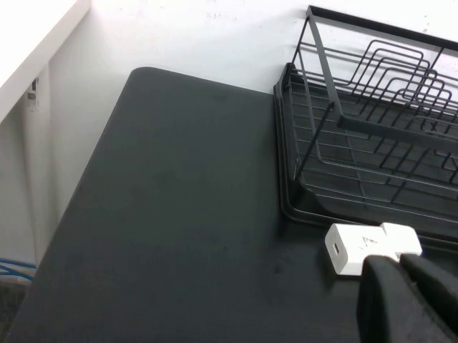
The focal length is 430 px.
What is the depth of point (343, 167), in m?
0.569
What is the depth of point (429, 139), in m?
0.412
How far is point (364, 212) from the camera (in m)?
0.491
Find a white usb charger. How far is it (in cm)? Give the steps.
Position in the image: (368, 246)
Endpoints: (326, 250), (421, 249)
Apparent size = sqrt((421 - 326)**2 + (250 - 249)**2) = 95 px
Physical size ~ 9.8 cm
Depth = focal length * physical size / apparent size = 430 * 9.8 / 95 = 44.4 cm
